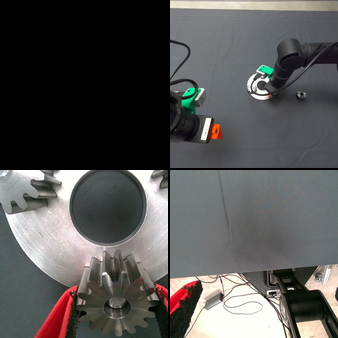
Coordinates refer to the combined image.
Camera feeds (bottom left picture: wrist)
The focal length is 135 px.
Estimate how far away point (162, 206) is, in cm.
8.6
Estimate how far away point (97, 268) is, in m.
0.090
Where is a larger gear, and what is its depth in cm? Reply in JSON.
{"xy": [116, 304], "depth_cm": 8.5}
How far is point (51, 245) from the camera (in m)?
0.096
